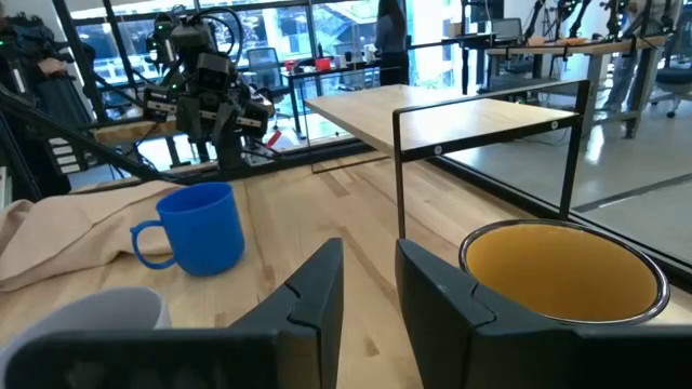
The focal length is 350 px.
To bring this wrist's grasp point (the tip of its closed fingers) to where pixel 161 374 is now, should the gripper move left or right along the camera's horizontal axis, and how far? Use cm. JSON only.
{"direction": "left", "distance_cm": 2.9}

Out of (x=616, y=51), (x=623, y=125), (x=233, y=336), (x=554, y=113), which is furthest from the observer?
(x=623, y=125)

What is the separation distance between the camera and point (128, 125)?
1603 mm

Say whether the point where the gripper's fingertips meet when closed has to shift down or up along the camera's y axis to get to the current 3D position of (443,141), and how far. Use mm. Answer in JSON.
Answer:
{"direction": "up", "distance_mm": 66}

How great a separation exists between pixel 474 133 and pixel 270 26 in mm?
4340

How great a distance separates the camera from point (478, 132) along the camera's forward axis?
0.333 m

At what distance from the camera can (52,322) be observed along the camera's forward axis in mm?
224

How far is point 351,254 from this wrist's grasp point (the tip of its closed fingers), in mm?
332

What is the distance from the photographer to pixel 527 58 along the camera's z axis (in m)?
3.624

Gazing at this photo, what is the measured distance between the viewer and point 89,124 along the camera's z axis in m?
1.640

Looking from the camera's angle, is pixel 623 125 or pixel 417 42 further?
pixel 417 42

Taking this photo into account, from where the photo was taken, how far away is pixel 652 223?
1952 millimetres

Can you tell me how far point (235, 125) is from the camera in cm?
62.2

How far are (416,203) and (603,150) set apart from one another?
325.6 cm

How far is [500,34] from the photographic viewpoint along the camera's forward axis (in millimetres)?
3744

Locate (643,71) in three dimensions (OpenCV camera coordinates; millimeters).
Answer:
(2615, -1062, 3044)

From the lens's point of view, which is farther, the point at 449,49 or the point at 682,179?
the point at 449,49

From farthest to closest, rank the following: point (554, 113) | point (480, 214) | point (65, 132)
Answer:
point (65, 132)
point (480, 214)
point (554, 113)

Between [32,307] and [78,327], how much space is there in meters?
0.232

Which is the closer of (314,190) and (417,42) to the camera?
(314,190)

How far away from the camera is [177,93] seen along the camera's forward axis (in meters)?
0.522

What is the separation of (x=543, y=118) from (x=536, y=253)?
0.160m

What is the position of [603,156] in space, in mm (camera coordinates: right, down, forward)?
(2134, -306, 2871)

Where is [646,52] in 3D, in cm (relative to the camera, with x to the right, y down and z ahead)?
(258.4, -120.9, 298.7)

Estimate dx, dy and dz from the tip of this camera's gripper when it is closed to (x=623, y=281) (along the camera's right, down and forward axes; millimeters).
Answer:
(167, 38, 113)

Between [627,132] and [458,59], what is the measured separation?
1.868m

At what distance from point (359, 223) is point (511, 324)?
0.447m
